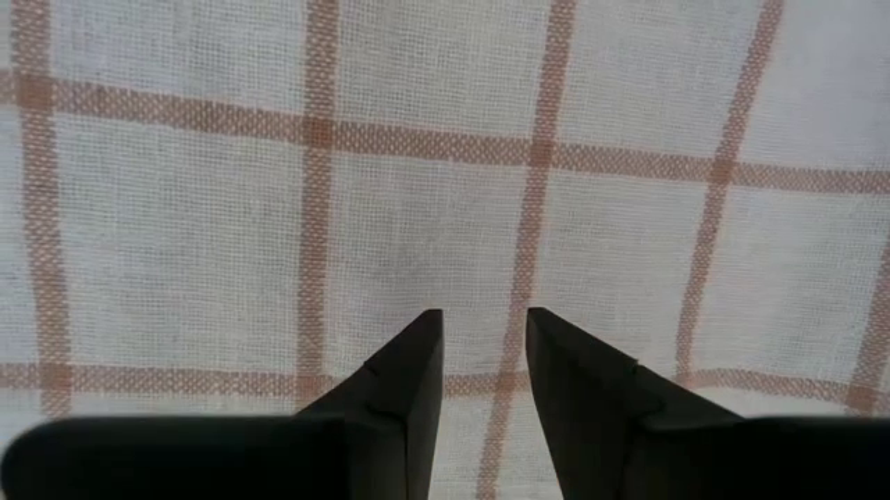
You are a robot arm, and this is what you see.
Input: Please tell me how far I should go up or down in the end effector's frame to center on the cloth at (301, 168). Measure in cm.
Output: 3.7 cm up.
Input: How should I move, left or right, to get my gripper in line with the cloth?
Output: Left.
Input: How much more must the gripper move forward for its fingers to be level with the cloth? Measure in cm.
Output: Approx. 1.5 cm.
